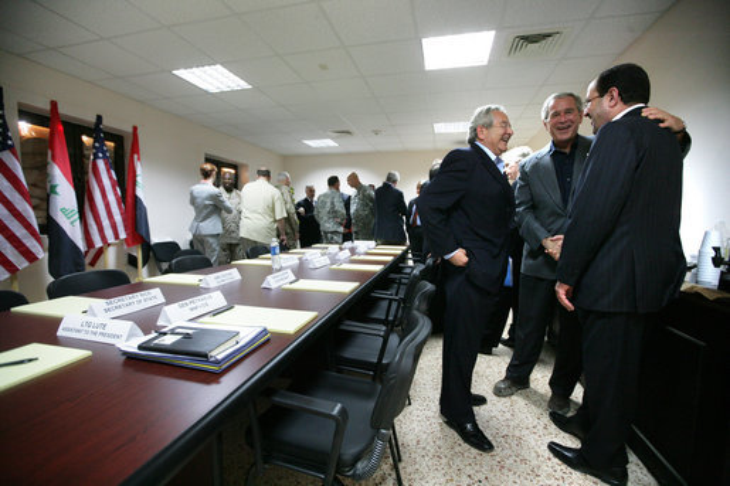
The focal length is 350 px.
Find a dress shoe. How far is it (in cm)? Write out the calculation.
Pixel: (471, 435)
Edges: (441, 417), (493, 449)
Size in pixels = √((493 − 441)² + (449 − 417)²) = 61 px
Actual size ≈ 29.2 cm
Depth = focal length × actual size ÷ size in pixels = 350 × 29.2 ÷ 61 = 167.5 cm
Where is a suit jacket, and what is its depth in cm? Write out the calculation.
Pixel: (627, 220)
Edges: (614, 311), (639, 108)
Size in pixels = √((639 − 614)² + (311 − 108)²) = 205 px
Actual size ≈ 75.1 cm
Depth = focal length × actual size ÷ size in pixels = 350 × 75.1 ÷ 205 = 128.2 cm
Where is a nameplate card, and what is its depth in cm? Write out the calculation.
Pixel: (98, 329)
Edges: (58, 326), (141, 332)
Size in pixels = √((141 − 58)² + (332 − 326)²) = 83 px
Actual size ≈ 26.2 cm
Depth = focal length × actual size ÷ size in pixels = 350 × 26.2 ÷ 83 = 110.5 cm
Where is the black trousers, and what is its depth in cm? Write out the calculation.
Pixel: (461, 340)
Edges: (455, 421), (465, 269)
Size in pixels = √((465 − 455)² + (421 − 269)²) = 152 px
Actual size ≈ 71.8 cm
Depth = focal length × actual size ÷ size in pixels = 350 × 71.8 ÷ 152 = 165.3 cm
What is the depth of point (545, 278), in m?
1.943
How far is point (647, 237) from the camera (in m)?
1.288
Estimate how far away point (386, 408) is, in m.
1.022
